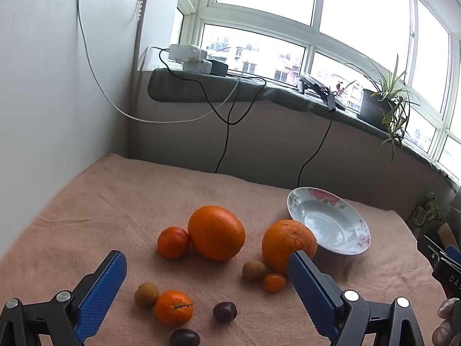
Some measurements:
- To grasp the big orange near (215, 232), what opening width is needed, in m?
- Roughly 0.073 metres
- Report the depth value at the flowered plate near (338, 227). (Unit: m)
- Roughly 0.345 metres
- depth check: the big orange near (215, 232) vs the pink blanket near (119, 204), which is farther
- The pink blanket
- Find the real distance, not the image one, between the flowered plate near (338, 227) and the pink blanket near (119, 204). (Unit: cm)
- Roughly 40.2 centimetres
